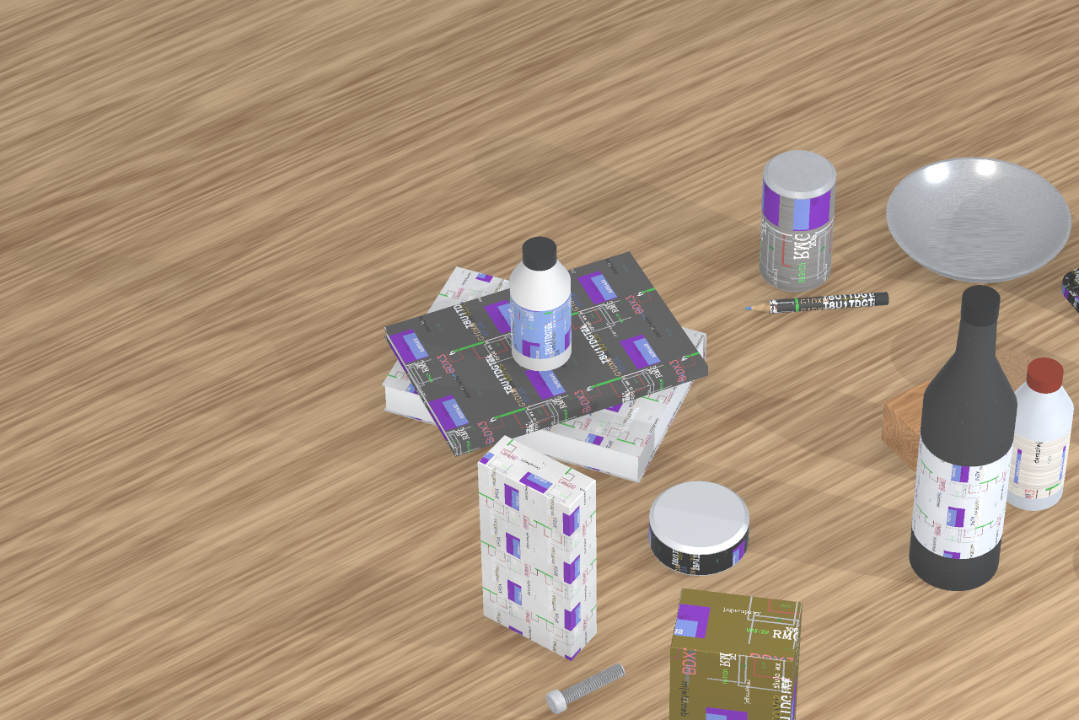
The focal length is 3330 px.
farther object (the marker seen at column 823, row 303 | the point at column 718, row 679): marker seen at column 823, row 303
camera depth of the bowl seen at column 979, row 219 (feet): 10.3
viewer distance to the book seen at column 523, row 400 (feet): 9.5
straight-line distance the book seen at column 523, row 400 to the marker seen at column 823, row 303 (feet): 1.0
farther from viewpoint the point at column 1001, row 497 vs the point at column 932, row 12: point at column 932, row 12
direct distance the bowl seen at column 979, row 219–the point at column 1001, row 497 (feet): 1.5
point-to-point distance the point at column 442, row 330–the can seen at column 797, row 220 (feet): 1.1
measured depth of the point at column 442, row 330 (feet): 9.8
